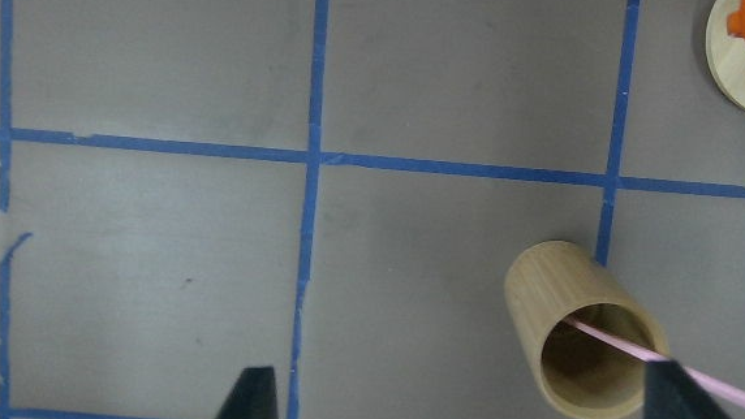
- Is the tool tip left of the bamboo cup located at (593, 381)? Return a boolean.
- True
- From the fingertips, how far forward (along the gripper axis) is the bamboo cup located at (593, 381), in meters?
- 0.238 meters
